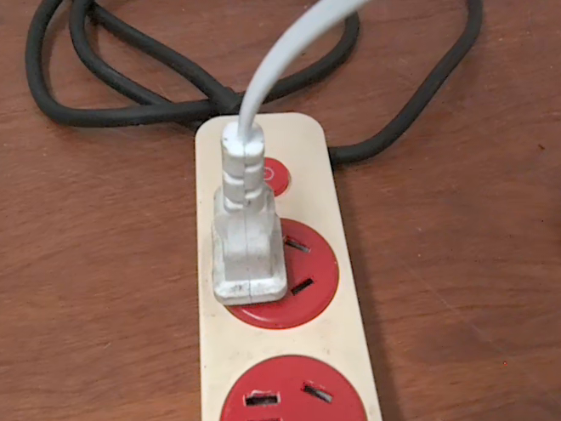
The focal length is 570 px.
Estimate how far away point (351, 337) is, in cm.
16.5
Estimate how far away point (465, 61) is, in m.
0.259
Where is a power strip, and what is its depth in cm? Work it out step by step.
Pixel: (286, 418)
Edges: (200, 354), (361, 322)
Size in the image = sqrt((361 - 200)^2 + (354 - 322)^2) = 164 px
Actual size ≈ 4.7 cm
Depth = focal length * actual size / size in the image = 570 * 4.7 / 164 = 16.3 cm
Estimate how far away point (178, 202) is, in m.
0.211
